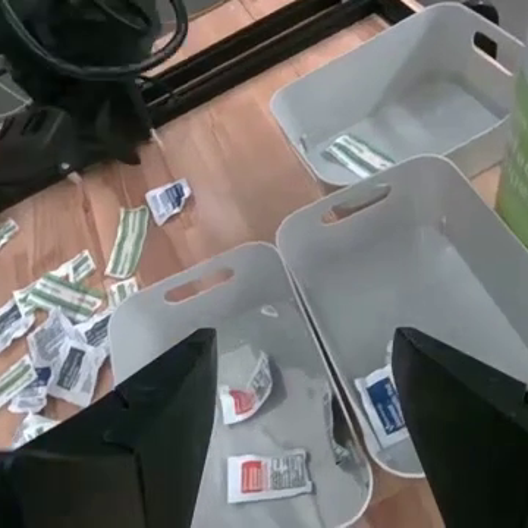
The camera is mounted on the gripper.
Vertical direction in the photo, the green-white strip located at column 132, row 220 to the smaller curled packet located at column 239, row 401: down.
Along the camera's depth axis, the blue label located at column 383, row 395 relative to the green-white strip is closer.
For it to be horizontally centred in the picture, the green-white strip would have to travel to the right.
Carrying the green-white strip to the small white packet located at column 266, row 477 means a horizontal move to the right in the frame.
